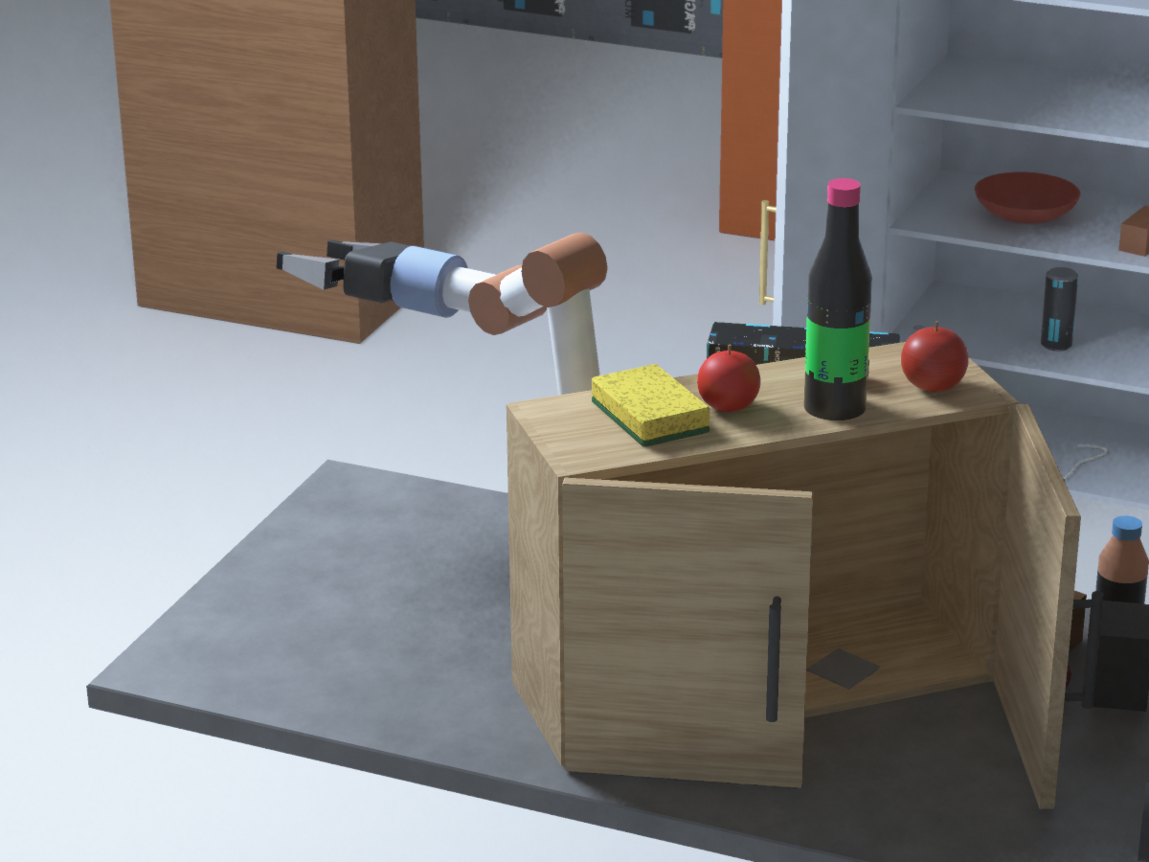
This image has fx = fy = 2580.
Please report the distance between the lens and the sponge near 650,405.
It's roughly 2.45m from the lens.
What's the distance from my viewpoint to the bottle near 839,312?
Depth: 2.43m.
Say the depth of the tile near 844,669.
About 2.66m from the camera.
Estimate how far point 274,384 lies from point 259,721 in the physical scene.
It comes to 2.20m.
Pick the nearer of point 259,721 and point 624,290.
Point 259,721 is the nearer one.
